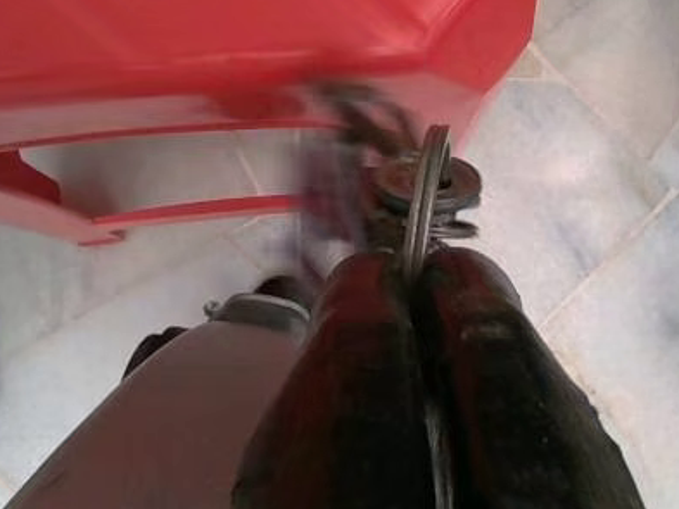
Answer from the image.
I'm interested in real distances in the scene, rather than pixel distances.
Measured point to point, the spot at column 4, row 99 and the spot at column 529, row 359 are 17.7 cm apart.
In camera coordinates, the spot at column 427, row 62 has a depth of 19.5 cm.
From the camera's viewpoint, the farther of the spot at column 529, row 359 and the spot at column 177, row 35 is the spot at column 177, row 35.
